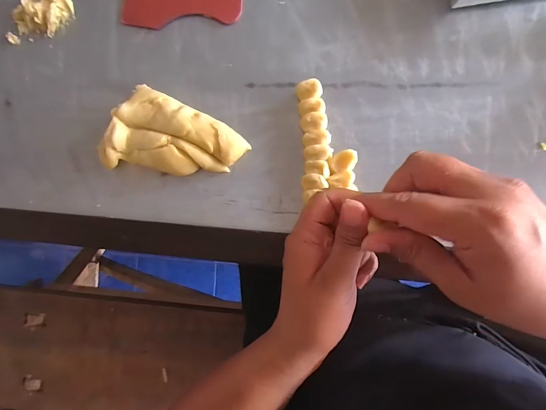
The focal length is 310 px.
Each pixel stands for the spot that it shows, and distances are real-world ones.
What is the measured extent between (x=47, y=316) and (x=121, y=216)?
1.615 feet

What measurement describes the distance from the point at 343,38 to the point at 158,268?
3.341 ft

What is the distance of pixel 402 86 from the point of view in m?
0.30

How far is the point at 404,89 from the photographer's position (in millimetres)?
304

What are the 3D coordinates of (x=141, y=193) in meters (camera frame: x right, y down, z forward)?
(-0.149, -0.013, 0.339)

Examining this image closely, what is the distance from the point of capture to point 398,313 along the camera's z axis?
0.39 meters

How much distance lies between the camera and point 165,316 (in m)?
0.59

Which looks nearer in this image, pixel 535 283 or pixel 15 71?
pixel 535 283

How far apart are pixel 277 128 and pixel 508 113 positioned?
0.22m

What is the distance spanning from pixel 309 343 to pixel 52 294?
25.27 inches

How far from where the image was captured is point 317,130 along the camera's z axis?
0.30m

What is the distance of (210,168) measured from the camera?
320 mm

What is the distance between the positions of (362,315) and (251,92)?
11.40 inches

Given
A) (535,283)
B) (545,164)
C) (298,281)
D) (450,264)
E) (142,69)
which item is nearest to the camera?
(535,283)

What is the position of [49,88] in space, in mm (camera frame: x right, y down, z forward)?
(-265, -138, 353)

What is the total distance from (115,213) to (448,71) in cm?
37.5

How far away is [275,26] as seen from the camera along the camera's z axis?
12.56 inches

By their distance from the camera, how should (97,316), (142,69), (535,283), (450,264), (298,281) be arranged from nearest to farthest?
(535,283)
(450,264)
(298,281)
(142,69)
(97,316)

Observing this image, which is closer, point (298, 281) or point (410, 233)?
point (410, 233)

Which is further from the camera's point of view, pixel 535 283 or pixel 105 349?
pixel 105 349

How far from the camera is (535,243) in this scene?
162mm

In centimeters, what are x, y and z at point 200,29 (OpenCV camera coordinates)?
(-7.8, -18.8, 32.5)

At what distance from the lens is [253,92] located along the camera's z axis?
1.055 ft
